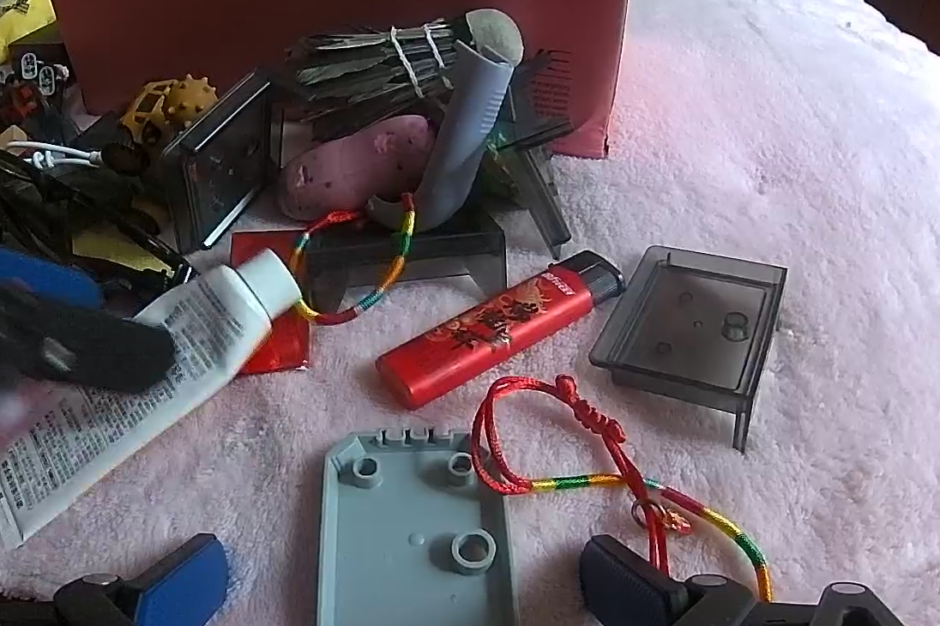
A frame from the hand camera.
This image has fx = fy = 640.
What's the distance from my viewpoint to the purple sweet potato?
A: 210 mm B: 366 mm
A
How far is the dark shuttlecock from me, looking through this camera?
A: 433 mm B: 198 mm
B
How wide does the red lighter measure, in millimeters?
18 mm
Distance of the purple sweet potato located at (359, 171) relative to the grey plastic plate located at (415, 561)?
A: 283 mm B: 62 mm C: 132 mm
C
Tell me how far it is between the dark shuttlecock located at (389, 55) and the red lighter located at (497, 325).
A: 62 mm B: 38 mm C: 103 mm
C
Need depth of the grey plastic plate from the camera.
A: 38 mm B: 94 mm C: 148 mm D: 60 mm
C
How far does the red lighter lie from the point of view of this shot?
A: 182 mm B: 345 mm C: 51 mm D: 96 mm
A
